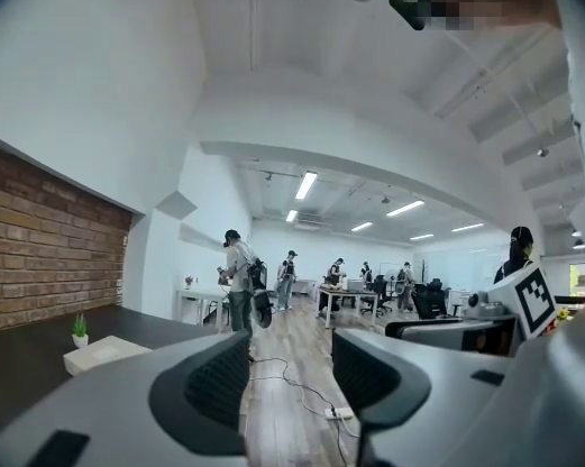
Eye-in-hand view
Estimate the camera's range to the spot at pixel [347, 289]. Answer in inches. 137.1 in.
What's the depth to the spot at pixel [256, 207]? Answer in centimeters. 474.4 cm.
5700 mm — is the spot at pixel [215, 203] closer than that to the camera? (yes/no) Yes.
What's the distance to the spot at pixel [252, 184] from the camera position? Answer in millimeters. 3884 mm.
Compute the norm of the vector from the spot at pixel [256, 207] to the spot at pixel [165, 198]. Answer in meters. 3.748 m.
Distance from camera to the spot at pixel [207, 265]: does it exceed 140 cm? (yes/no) Yes.
